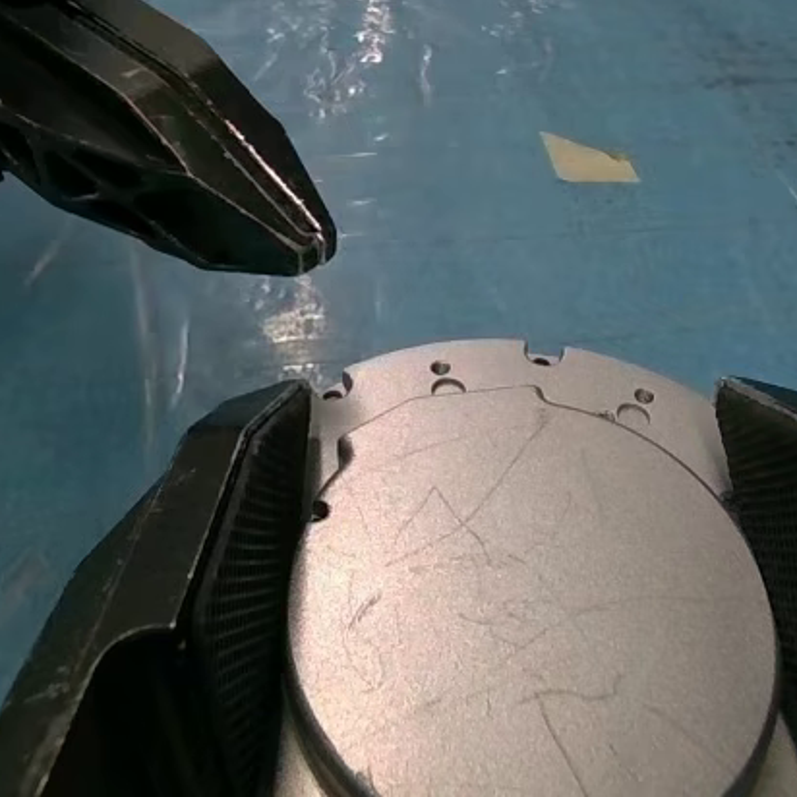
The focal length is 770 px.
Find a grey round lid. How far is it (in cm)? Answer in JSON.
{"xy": [532, 614], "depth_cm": 7.8}
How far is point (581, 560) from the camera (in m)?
0.082
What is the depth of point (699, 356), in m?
0.177
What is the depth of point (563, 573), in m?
0.081
